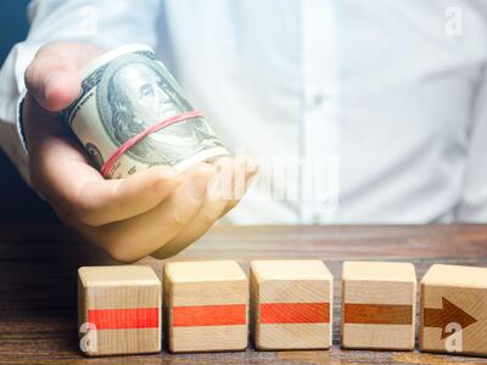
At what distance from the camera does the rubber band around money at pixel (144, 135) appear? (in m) 0.75m
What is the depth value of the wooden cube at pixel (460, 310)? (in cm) 70cm
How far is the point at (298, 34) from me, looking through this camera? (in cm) 109cm
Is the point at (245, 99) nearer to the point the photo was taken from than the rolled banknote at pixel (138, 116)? no
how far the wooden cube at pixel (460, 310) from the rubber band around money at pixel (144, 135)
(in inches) 7in
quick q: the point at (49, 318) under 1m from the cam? yes
